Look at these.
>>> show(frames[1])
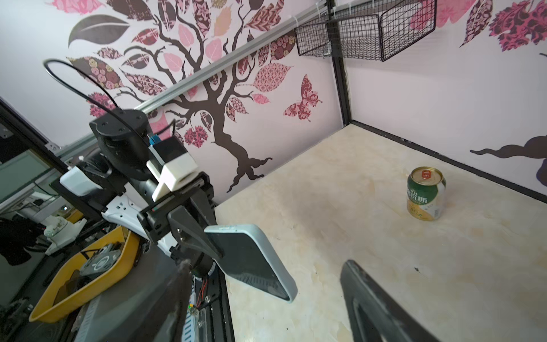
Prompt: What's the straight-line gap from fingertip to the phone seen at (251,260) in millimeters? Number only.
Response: 91

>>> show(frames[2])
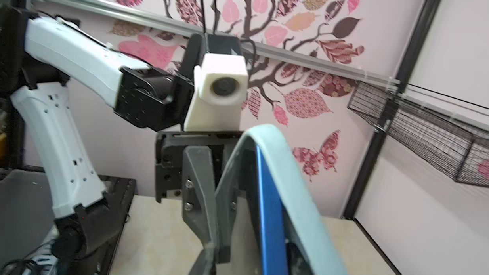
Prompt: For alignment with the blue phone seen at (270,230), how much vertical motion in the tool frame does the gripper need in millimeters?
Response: 23 up

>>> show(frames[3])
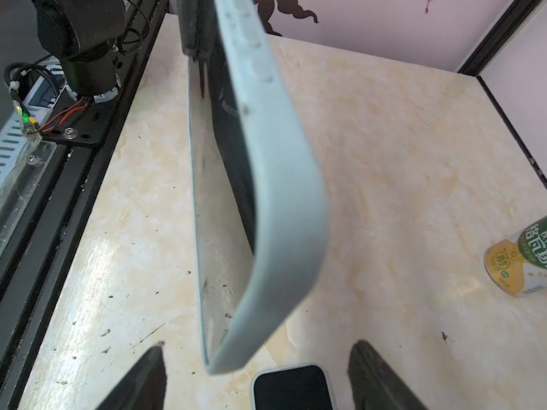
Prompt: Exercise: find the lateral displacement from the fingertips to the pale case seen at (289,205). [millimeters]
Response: 5 right

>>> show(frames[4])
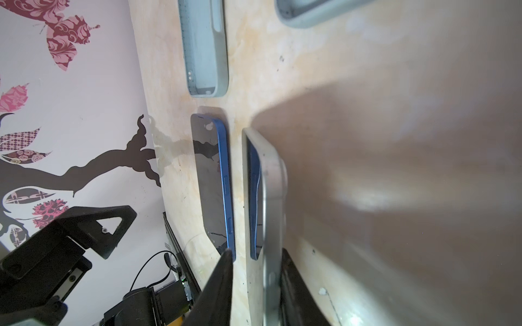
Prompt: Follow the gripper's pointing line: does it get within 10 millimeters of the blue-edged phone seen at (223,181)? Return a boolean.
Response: False

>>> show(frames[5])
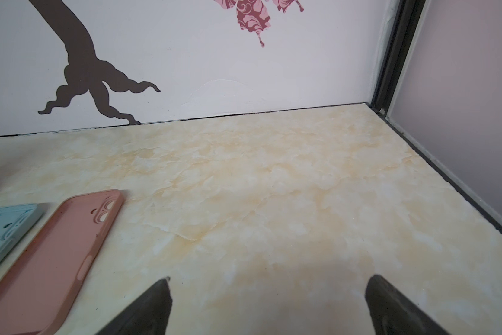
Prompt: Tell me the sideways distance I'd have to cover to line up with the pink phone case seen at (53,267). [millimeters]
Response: 215 left

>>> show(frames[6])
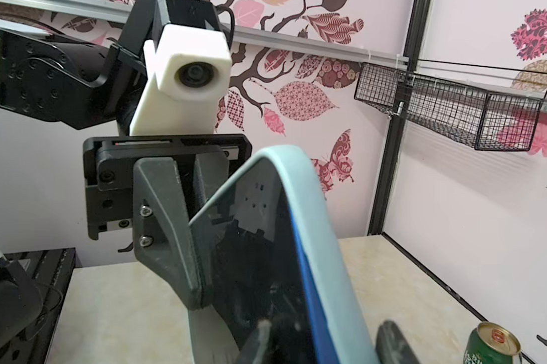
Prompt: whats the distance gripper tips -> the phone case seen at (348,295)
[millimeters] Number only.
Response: 25

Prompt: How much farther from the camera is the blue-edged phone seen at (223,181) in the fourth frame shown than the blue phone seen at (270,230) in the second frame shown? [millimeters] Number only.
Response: 84

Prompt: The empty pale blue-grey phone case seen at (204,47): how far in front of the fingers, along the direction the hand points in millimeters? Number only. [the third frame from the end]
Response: 122

